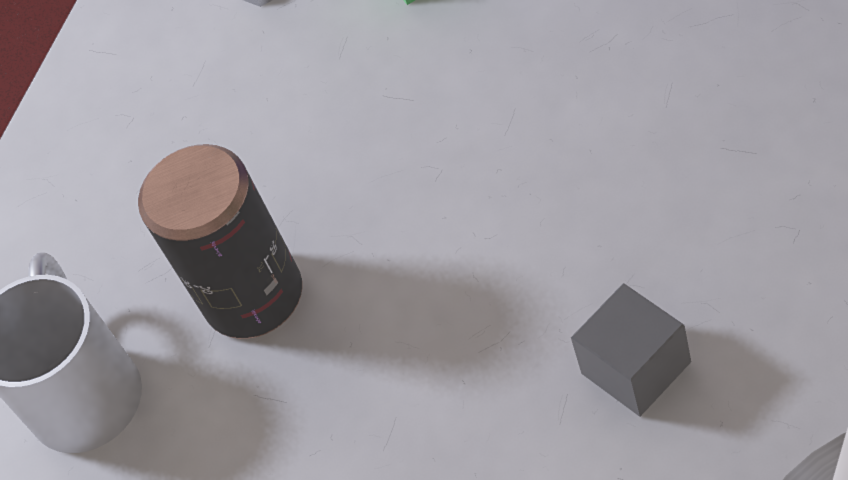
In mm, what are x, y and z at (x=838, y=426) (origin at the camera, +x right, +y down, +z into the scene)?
(229, 103, 953)

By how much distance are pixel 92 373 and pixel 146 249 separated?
14.0cm

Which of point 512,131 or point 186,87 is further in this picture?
point 186,87

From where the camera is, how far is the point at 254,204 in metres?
0.994

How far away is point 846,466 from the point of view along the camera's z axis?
2.237ft

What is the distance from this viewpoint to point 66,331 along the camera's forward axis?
1.070m

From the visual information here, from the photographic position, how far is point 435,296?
1057 mm

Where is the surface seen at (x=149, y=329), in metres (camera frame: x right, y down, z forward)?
(-0.173, 0.056, 1.090)

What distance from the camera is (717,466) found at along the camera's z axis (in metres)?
0.956

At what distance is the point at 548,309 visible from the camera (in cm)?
103.4

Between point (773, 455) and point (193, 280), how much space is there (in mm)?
346

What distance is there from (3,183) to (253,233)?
10.49 inches

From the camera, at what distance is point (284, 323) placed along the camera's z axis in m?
1.070

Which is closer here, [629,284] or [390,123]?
[629,284]

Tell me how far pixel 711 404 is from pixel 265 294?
27.1cm

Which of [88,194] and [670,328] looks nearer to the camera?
[670,328]

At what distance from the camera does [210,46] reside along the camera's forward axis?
1.210m

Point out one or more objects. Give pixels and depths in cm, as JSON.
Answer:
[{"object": "mug", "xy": [82, 382], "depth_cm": 100.1}]
